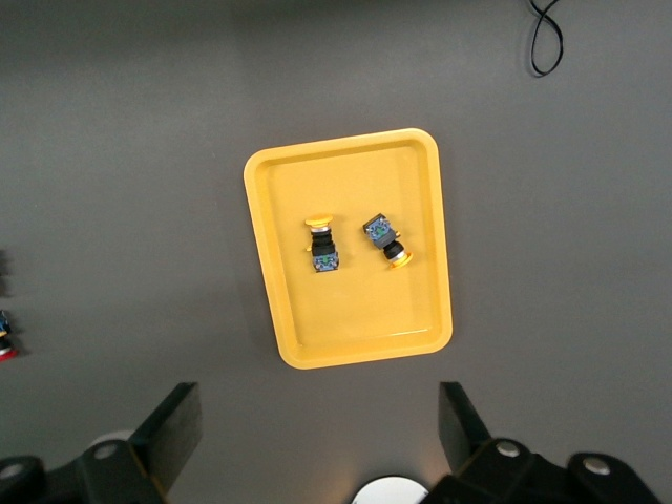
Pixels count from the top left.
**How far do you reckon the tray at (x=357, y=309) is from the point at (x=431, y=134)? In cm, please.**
27.9

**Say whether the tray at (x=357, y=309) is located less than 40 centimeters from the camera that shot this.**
Nope.

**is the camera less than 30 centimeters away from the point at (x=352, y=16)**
Nope.

